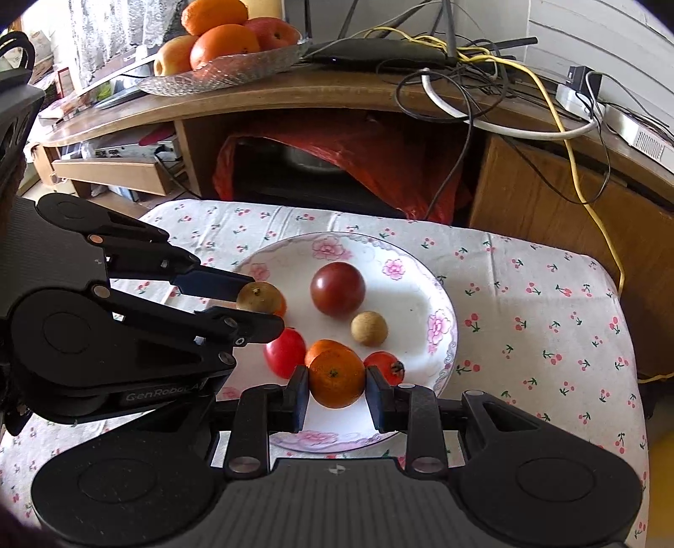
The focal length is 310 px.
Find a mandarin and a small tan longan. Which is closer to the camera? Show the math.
Mandarin: pixel (337, 377), depth ~ 13.8 cm
Small tan longan: pixel (369, 329), depth ~ 21.4 cm
Depths: 13.8 < 21.4
Closer to the camera: mandarin
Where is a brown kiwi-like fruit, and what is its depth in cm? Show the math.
Location: (257, 297)
Edge pixels: (239, 292), (285, 302)
Span in the image = sqrt((285 - 239)**2 + (302 - 292)**2) = 47 px
Real span ~ 2.8 cm
Depth = focal length * real span / span in the image = 310 * 2.8 / 47 = 18.5 cm
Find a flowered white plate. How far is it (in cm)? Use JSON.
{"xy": [442, 295], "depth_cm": 22.1}
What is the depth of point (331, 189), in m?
0.422
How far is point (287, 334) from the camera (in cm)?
20.6
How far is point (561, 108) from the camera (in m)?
0.277
